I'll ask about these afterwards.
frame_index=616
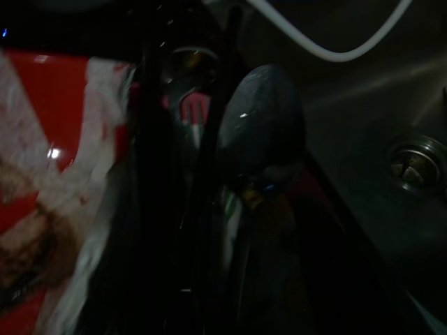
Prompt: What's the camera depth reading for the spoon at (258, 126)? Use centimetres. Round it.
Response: 10 cm

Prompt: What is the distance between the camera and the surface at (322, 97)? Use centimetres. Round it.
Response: 41 cm

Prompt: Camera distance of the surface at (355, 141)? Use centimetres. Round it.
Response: 42 cm

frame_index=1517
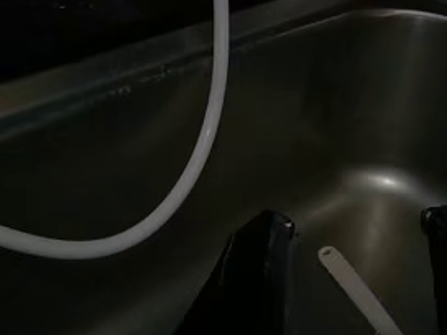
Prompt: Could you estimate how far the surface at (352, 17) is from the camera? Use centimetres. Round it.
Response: 54 cm

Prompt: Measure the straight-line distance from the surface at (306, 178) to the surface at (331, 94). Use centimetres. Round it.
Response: 8 cm

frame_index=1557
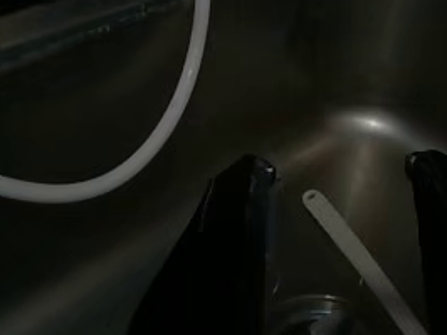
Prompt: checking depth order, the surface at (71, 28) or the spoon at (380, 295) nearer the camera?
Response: the surface at (71, 28)

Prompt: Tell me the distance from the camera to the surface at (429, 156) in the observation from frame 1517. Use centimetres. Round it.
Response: 59 cm

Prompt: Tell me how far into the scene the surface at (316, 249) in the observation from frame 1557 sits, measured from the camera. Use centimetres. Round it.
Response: 53 cm

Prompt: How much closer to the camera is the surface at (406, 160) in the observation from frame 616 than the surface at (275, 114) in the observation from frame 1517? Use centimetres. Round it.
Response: 12 cm

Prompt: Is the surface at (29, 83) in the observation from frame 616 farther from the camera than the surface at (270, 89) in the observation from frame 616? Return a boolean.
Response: true

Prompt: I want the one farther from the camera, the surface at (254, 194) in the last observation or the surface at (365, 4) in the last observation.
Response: the surface at (365, 4) in the last observation

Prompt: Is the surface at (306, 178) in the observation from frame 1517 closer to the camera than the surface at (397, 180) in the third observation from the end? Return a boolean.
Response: false

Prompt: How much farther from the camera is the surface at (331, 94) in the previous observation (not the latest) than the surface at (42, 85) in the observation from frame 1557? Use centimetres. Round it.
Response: 16 cm

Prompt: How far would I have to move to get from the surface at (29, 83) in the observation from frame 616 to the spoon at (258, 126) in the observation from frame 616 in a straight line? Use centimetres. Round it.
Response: 11 cm

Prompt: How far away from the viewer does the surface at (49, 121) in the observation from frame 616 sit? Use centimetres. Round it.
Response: 14 cm

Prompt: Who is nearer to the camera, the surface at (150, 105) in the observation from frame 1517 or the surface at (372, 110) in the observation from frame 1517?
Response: the surface at (150, 105) in the observation from frame 1517

